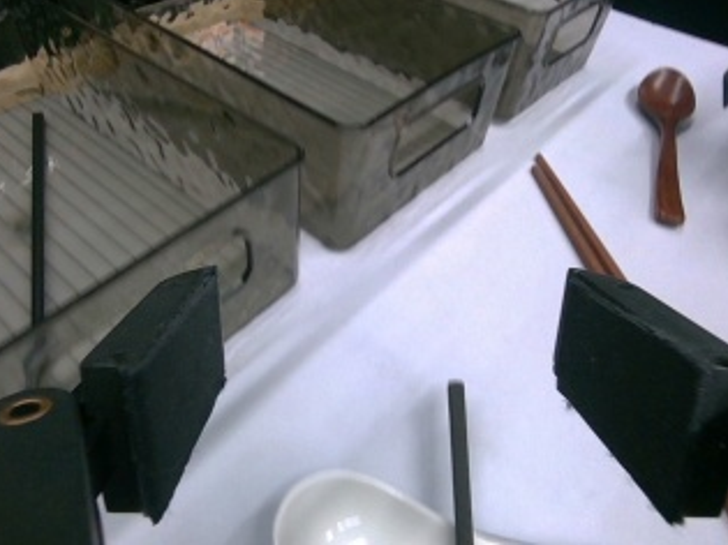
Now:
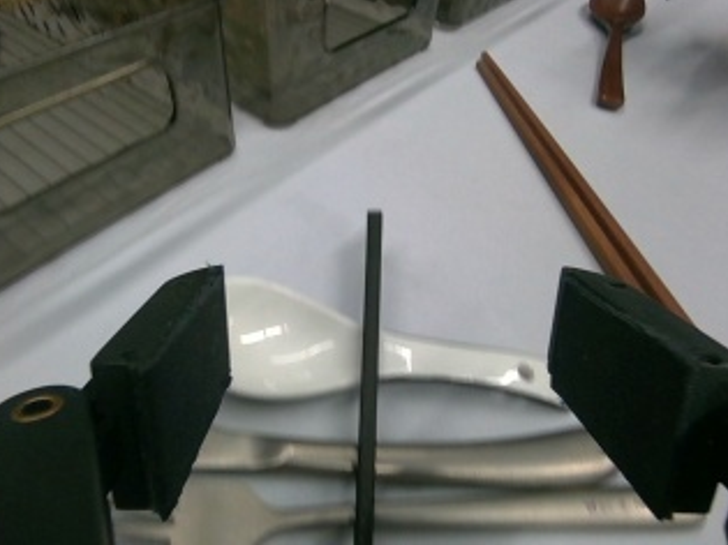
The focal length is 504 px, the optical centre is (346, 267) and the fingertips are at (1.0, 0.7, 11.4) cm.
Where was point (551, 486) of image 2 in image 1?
out of view
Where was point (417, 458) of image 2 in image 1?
out of view
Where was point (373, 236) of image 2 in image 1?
[456, 414]
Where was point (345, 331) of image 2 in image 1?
[434, 527]
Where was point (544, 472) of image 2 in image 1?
out of view
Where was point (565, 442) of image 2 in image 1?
out of view
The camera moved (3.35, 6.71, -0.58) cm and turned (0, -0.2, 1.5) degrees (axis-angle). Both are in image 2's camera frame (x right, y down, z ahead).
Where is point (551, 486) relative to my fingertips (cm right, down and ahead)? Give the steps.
Same point in image 1: out of view, so can't triangulate
Depth by eye ≈ 15.0 cm
Right of the camera = (x − centre x) × depth / focal length = (551 − 346) × 15.0 / 504 = 6.1 cm
Down from the camera = (y − centre y) × depth / focal length = (486 − 267) × 15.0 / 504 = 6.5 cm
From the fingertips = (right, down, depth) − fingertips = (6.1, 6.5, 15.0) − (1.0, 0.7, 11.4) = (5.1, 5.8, 3.6) cm
Is that point where the fingertips would close? no
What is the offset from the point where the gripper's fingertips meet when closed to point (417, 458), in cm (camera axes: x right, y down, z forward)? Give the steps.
Same point in image 1: out of view, so can't triangulate
Depth by eye ≈ 15.2 cm
Right of the camera = (x − centre x) × depth / focal length = (417 − 346) × 15.2 / 504 = 2.1 cm
Down from the camera = (y − centre y) × depth / focal length = (458 − 267) × 15.2 / 504 = 5.8 cm
From the fingertips = (right, down, depth) − fingertips = (2.1, 5.8, 15.2) − (1.0, 0.7, 11.4) = (1.1, 5.1, 3.8) cm
Is that point where the fingertips would close? no
